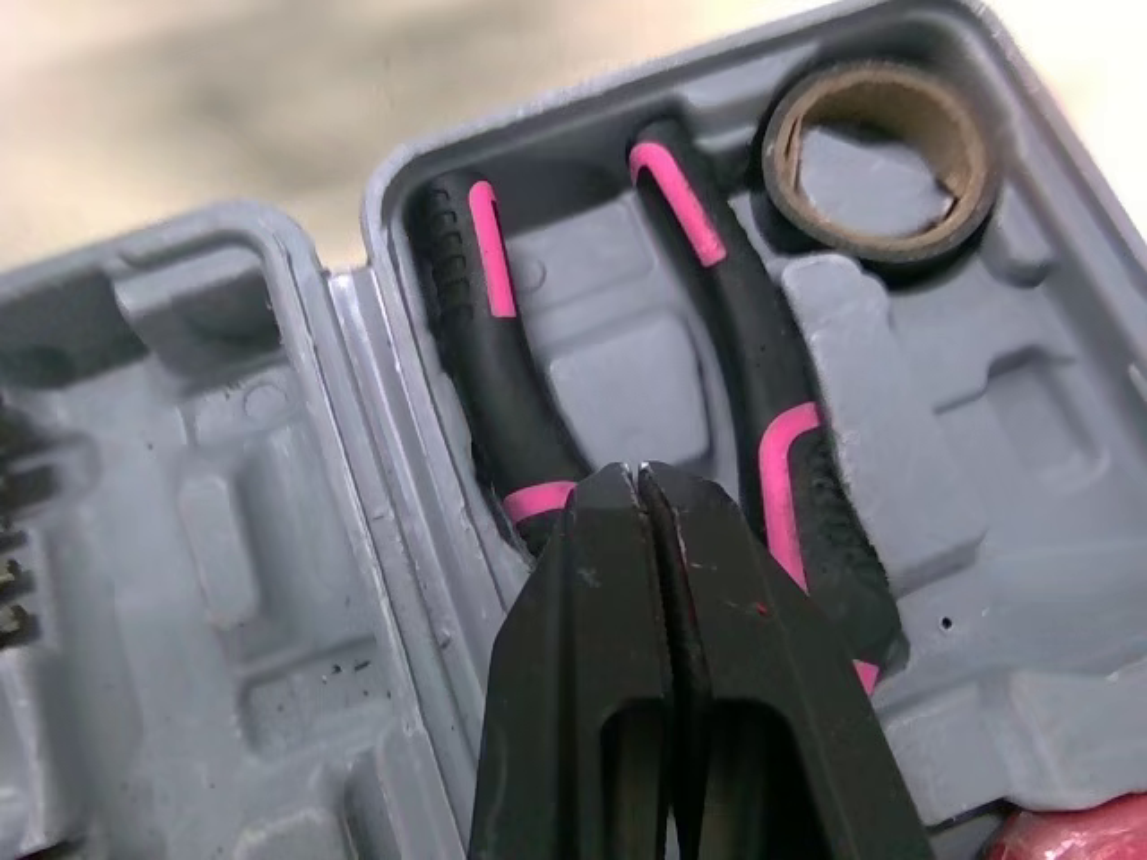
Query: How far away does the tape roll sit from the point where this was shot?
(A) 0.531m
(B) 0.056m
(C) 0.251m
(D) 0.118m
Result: (D) 0.118m
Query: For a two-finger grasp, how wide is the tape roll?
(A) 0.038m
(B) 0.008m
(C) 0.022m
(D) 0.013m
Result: (A) 0.038m
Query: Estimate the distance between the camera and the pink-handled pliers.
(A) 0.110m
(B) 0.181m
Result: (A) 0.110m
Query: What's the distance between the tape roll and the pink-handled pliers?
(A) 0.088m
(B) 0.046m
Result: (B) 0.046m
